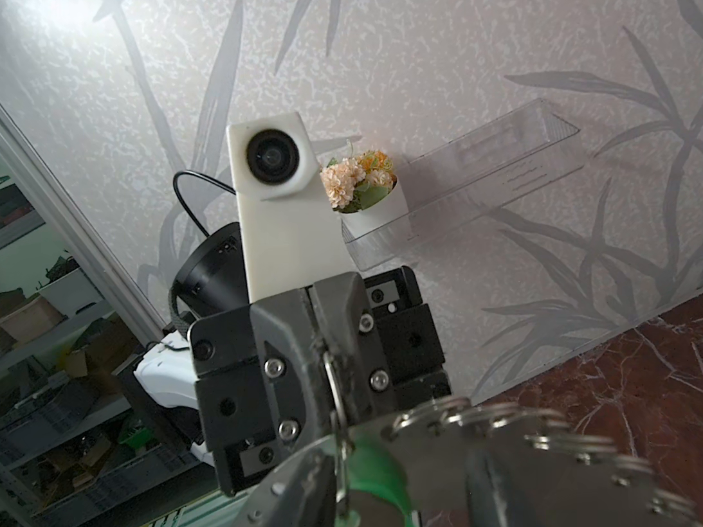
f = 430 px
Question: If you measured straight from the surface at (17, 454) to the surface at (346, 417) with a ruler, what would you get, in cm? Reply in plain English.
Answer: A straight line from the surface at (17, 454) to the surface at (346, 417) would be 300.6 cm long.

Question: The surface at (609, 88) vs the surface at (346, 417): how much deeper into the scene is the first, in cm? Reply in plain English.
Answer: The depth gap between the surface at (346, 417) and the farther surface at (609, 88) is 50.6 cm.

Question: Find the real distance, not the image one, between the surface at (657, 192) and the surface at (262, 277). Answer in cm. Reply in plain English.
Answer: The distance separating the surface at (657, 192) and the surface at (262, 277) is roughly 74.5 cm.

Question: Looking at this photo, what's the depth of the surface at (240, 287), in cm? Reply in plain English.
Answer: The distance from the camera to the surface at (240, 287) comes out to 25.8 cm.

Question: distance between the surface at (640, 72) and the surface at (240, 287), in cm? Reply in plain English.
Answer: The actual distance between the surface at (640, 72) and the surface at (240, 287) is close to 68.0 cm.

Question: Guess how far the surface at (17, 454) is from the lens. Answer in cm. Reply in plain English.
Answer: The depth of the surface at (17, 454) is 247.5 cm.

